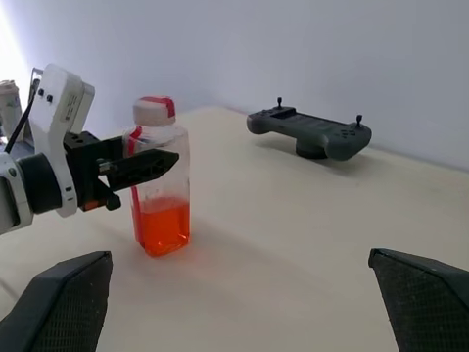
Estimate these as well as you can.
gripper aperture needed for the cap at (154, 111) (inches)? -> Approx. 1.4 in.
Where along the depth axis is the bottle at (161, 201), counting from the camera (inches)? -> Approx. 14.6 in.
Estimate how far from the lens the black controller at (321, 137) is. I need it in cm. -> Approx. 55.2 cm.
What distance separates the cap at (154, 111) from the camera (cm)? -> Approx. 33.2 cm.
